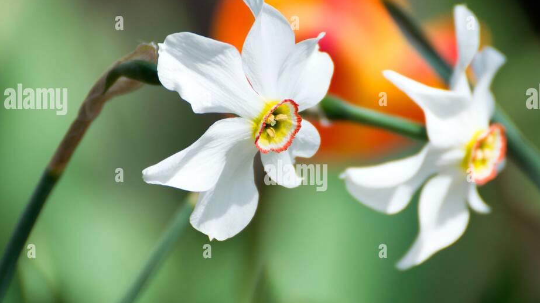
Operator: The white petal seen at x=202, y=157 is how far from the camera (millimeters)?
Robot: Estimated at 229 mm.
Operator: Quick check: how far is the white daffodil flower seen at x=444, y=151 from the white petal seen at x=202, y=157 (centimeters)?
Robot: Straight line: 6.4 cm.
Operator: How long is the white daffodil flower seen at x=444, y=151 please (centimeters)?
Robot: Looks like 6.5 cm.
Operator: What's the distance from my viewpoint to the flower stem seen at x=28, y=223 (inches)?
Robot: 9.4 in, roughly.
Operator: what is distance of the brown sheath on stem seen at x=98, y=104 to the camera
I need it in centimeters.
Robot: I'd estimate 23.3 cm.
